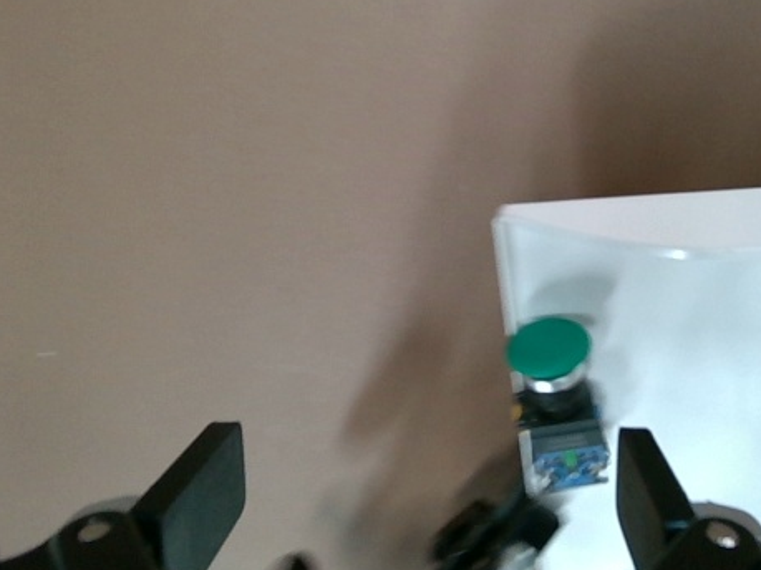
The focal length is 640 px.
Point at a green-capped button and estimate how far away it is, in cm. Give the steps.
Location: (549, 347)
Edge pixels: (508, 348), (589, 348)
Size in the image = 589 - 508 = 81 px
Real size ≈ 3.6 cm
Distance = focal length · real size / size in the image = 640 · 3.6 / 81 = 28.4 cm
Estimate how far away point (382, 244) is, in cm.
37.7
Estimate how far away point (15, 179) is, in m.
0.386
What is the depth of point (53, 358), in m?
0.443
